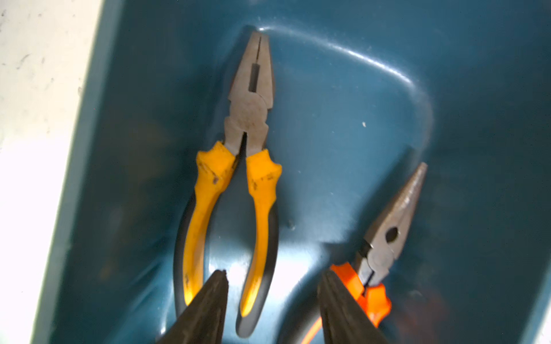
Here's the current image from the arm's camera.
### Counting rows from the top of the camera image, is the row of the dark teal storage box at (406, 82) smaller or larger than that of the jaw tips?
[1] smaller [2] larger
1

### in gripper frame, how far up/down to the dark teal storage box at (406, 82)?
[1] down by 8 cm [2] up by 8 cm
2

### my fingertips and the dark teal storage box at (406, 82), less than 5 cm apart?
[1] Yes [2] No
2

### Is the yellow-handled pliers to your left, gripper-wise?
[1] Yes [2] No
1

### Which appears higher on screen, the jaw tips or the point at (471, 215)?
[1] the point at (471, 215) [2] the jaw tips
1

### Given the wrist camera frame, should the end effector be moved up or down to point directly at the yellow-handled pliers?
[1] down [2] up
2

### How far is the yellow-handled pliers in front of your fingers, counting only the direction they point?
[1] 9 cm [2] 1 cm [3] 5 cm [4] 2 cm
3

